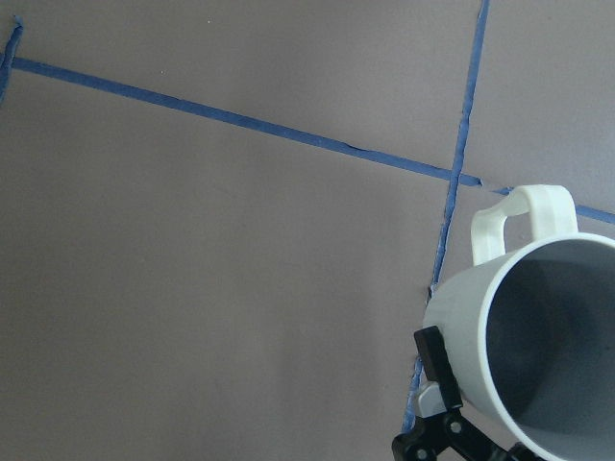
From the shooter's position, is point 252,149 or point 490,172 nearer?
point 252,149

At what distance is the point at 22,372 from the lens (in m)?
0.354

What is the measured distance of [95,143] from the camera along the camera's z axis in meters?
0.371

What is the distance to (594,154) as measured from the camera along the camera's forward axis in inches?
17.74

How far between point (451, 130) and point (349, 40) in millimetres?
127

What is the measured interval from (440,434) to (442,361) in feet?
0.113

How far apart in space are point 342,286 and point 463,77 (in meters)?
0.233

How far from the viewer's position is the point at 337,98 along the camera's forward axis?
1.336ft

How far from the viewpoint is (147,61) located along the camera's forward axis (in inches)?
14.97

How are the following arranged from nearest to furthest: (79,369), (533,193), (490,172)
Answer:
(533,193)
(79,369)
(490,172)

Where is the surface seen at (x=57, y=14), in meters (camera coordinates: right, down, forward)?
(-0.208, -0.181, 0.369)

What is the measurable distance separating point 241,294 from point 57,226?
0.160 meters

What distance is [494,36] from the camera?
437mm

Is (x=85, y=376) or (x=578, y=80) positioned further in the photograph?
(x=578, y=80)

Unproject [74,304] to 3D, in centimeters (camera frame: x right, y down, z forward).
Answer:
(-19.0, 5.9, 36.4)

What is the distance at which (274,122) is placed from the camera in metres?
0.397

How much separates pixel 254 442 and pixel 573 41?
49.5 cm

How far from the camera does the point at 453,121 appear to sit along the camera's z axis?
42.6cm

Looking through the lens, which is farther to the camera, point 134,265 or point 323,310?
point 323,310

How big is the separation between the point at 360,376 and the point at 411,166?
19.8cm

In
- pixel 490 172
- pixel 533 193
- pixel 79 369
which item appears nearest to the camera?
pixel 533 193

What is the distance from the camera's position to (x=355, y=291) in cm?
40.3

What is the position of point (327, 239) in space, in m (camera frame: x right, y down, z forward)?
(0.018, 0.006, 0.401)
